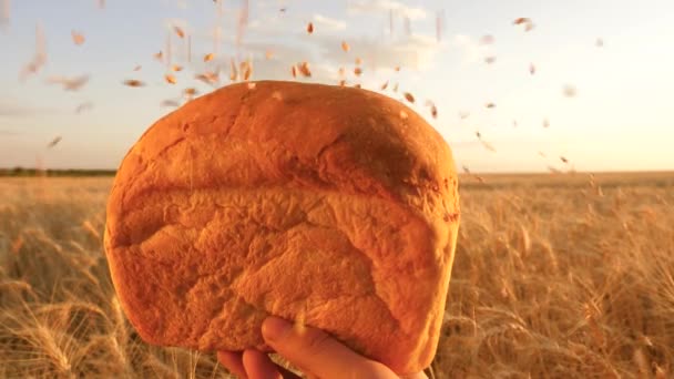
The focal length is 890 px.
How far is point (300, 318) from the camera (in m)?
0.520
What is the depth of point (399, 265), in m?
0.486
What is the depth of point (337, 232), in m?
0.502
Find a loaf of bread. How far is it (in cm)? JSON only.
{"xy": [288, 221], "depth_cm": 50.8}
